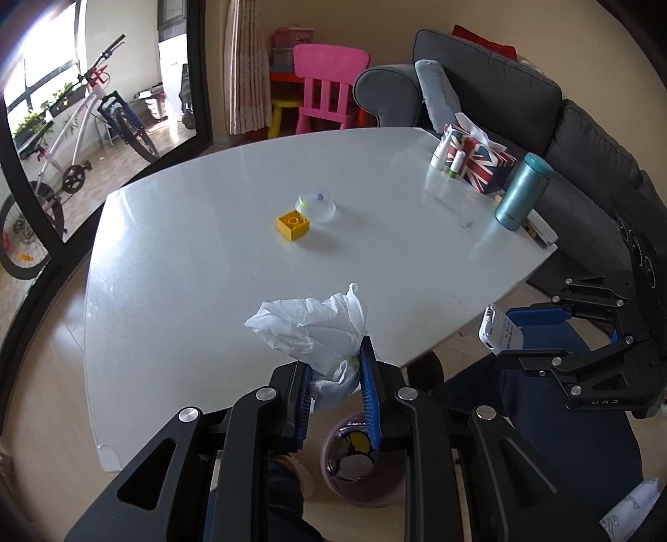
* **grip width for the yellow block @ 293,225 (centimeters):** 4.1
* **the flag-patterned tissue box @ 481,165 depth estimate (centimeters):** 45.4
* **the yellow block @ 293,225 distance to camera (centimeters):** 33.3
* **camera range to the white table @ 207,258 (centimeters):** 31.1
